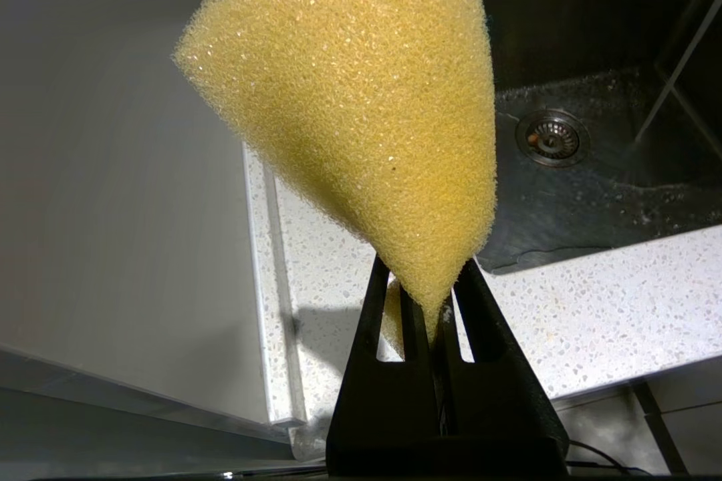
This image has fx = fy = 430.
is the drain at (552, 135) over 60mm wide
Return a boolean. True
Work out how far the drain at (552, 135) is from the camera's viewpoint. 70.8cm.
